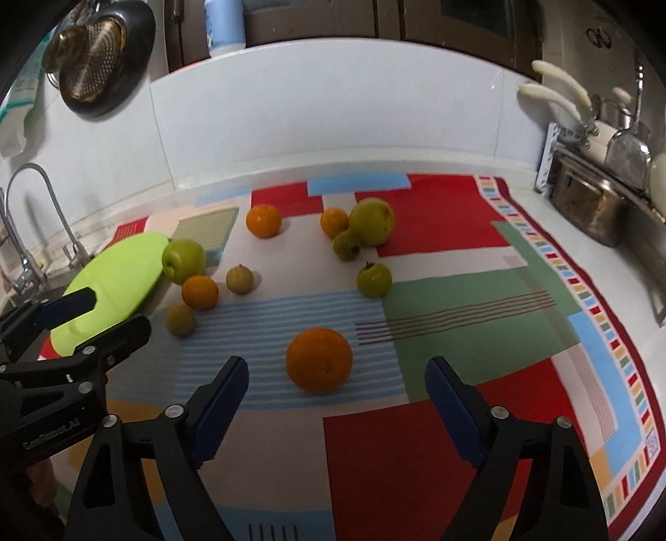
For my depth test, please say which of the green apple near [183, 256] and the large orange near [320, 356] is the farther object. The green apple.
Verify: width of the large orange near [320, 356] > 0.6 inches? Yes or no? Yes.
